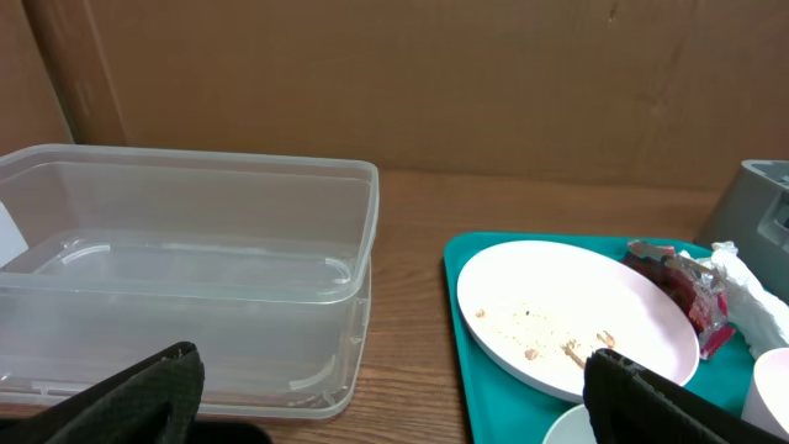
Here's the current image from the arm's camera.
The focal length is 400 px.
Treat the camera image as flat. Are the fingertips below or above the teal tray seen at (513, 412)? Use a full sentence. The fingertips appear above the teal tray seen at (513, 412) in the camera image.
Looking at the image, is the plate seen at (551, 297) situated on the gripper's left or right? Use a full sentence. In this image, the plate seen at (551, 297) sits on the gripper's right.
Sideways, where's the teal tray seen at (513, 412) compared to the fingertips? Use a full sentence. The lateral shift required before the jaws line up with the teal tray is 8.0cm right.
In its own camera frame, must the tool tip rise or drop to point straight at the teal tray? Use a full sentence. As shown by the wrist cam, the gripper reaches the teal tray in aim by moving down.
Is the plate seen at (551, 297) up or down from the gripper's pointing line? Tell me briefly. Go down.
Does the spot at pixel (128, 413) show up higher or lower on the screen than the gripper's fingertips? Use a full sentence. In the photo, the spot at pixel (128, 413) appears lower than the gripper's fingertips.
